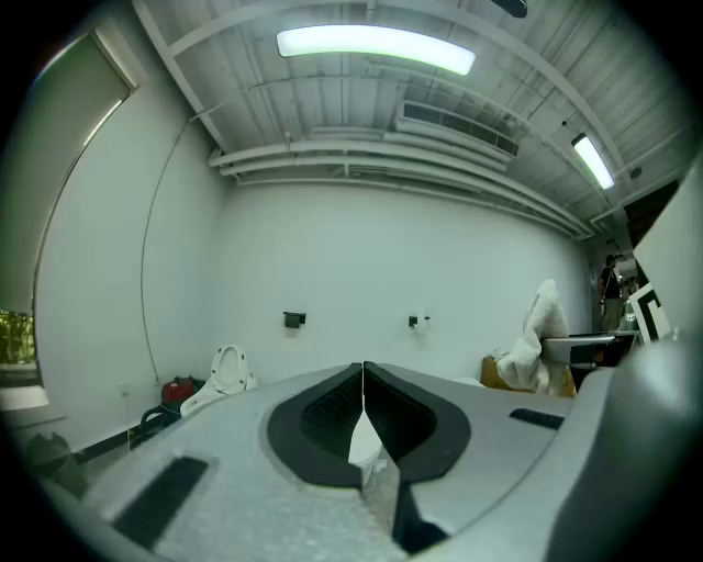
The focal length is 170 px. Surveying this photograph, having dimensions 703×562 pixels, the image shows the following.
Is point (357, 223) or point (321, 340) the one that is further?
point (357, 223)

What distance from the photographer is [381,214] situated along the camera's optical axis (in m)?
1.661

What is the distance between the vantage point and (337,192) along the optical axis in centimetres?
168.7

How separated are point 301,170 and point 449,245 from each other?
193.3 centimetres

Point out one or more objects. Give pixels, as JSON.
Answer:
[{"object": "ceiling strip light", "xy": [375, 49]}]

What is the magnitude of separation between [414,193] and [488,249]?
1.105 m

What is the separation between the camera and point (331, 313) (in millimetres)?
1476

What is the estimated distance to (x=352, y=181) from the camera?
1631 millimetres

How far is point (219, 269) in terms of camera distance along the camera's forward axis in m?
1.490

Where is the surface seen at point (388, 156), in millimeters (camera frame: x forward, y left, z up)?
(1387, -316, 1220)

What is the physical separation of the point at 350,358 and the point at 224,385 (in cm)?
109.0

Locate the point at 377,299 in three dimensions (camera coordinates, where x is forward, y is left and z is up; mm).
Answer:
(1516, -197, -171)

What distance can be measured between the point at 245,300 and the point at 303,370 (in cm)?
88.1

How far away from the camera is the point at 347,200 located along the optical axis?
1.674 meters

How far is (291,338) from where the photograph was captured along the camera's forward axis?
1420mm

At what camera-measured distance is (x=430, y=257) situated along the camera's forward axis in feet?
5.265

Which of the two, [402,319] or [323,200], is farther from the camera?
[323,200]
